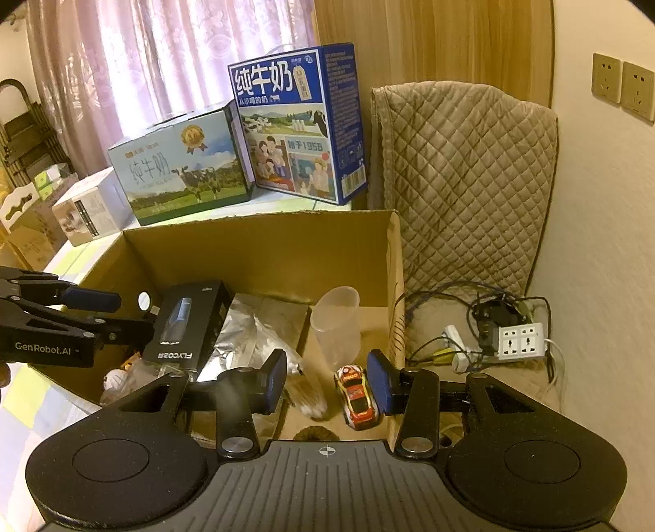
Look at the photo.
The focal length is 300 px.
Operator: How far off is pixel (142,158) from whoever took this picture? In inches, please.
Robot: The z-distance from the camera to pixel (142,158) is 18.8 in.
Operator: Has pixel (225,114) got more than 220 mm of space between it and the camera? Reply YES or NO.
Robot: YES
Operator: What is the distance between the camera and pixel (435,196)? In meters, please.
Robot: Seen from the camera, pixel (435,196) lies at a depth of 0.558 m.
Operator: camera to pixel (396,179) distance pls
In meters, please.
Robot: Relative to the camera, pixel (396,179) sits at a depth of 0.552 m.
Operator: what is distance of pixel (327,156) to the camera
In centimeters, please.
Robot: Pixel (327,156) is at a depth of 45.2 cm.
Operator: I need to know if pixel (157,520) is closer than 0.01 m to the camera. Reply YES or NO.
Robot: NO
